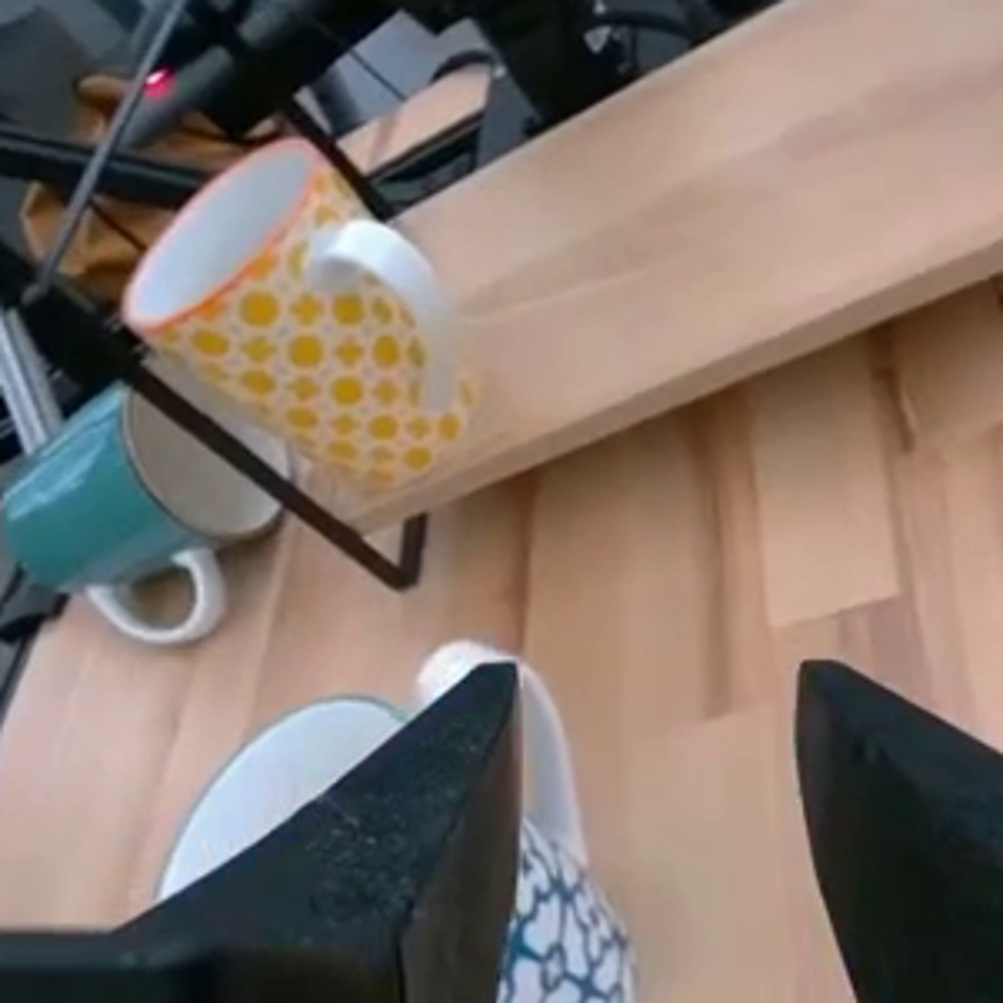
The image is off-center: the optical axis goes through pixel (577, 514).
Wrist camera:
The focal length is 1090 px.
- Hey, could you tell me where the white handle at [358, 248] sits relative to the gripper camera? Give me x, y, z in millimeters, with the axes defined as x right, y down, z forward.
= (-63, -79, 323)
- Output the position of the mug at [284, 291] relative to the camera: x, y, z in millimeters, axes x right, y down, z forward.
= (-86, -68, 328)
